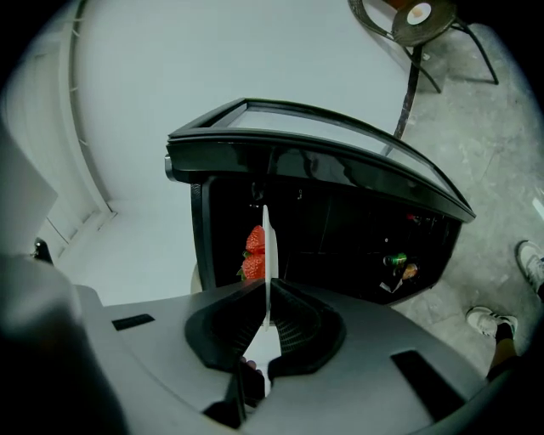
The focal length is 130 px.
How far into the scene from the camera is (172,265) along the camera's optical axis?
697mm

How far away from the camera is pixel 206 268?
0.220m

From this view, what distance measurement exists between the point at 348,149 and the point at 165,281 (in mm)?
1019

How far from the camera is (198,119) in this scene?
14.4 cm

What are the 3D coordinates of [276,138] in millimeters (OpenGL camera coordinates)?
(5, 78, -118)

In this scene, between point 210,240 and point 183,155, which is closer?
point 183,155

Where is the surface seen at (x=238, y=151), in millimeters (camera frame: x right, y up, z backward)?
(-35, 68, -125)

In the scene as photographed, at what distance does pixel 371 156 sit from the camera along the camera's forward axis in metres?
0.127

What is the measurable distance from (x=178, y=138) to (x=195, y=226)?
0.136m

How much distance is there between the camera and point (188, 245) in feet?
2.691

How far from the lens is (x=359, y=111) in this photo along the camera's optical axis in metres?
0.553

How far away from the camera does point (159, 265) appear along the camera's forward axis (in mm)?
676

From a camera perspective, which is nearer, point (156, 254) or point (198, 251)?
point (198, 251)

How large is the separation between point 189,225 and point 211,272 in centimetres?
91.2

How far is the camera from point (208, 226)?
19.8 centimetres

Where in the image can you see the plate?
(269, 246)

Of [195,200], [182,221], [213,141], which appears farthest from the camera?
[182,221]

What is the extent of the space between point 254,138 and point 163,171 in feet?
3.463
